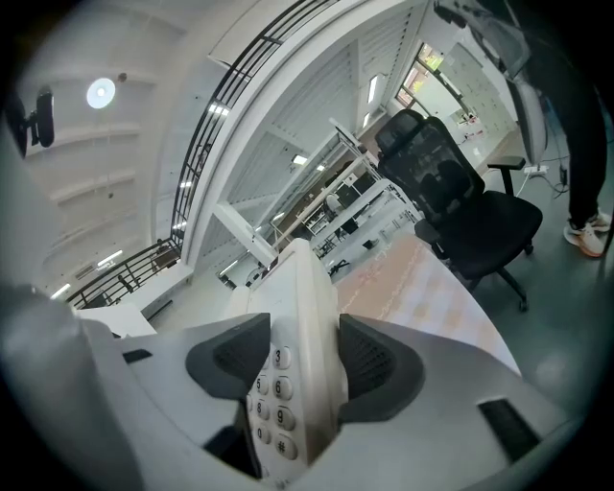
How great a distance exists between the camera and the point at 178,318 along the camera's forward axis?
10.766ft

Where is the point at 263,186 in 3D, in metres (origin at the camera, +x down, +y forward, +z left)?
(-1.560, 3.707, 1.138)

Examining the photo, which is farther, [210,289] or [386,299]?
[210,289]

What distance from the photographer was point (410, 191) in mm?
741

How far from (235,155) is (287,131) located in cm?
133.3

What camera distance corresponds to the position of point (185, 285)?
12.990ft

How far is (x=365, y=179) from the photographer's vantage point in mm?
2182

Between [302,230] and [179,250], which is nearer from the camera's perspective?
[179,250]

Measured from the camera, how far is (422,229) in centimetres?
58.4

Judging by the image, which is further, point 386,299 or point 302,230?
point 302,230

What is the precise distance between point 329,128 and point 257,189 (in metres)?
2.60

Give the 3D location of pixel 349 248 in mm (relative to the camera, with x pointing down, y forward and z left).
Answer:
(78, 2102, -665)

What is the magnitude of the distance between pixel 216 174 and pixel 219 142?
50.4 cm

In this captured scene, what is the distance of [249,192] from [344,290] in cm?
358.2

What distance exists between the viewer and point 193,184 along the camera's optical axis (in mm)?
2535

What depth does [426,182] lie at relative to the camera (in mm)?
674

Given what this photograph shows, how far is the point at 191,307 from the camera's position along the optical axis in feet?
12.24
